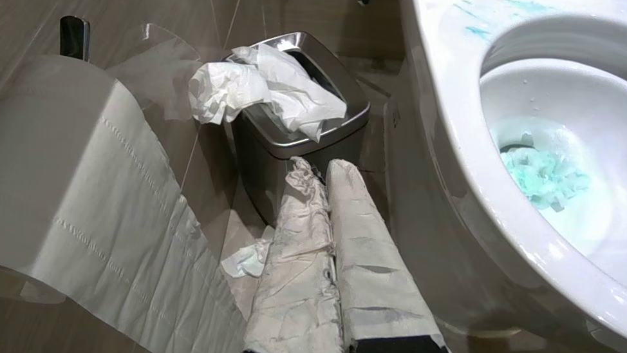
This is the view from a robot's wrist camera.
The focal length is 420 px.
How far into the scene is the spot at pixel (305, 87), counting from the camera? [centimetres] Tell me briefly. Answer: Roughly 68.3 cm from the viewpoint.
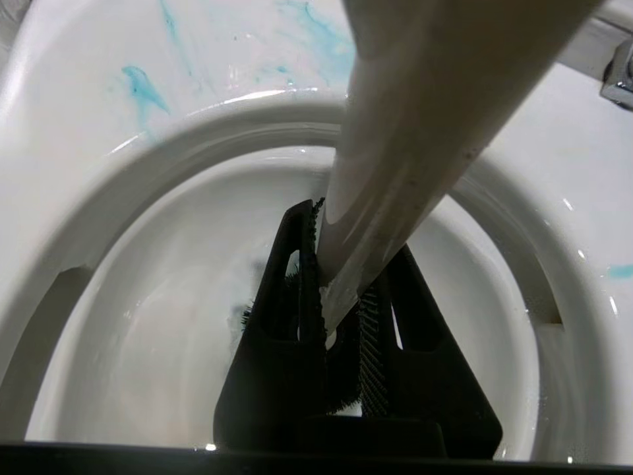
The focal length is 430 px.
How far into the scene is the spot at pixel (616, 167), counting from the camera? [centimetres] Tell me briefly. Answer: Roughly 19.4 cm from the viewpoint.
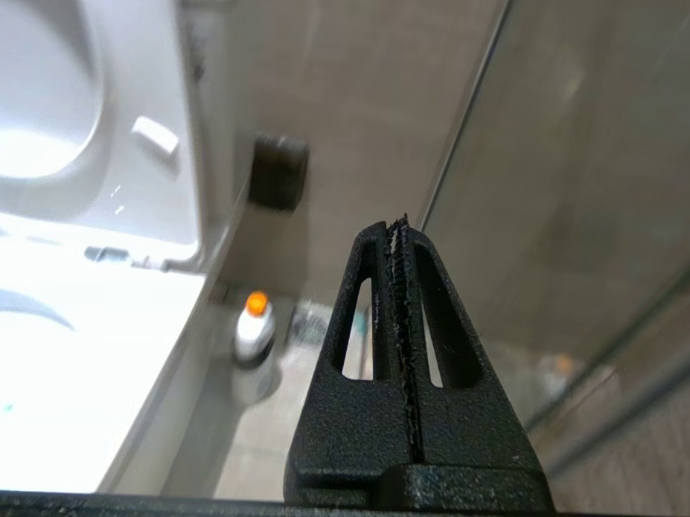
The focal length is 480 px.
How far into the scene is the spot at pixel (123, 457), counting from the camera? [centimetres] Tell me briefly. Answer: Roughly 45.1 cm from the viewpoint.
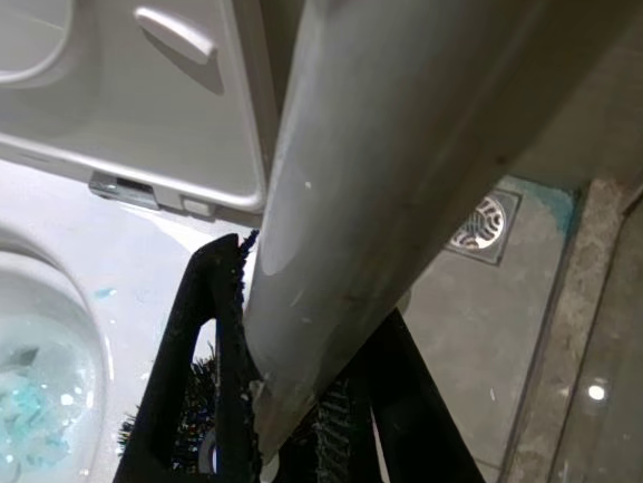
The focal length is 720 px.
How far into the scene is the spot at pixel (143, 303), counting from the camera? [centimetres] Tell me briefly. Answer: Roughly 49.4 cm from the viewpoint.
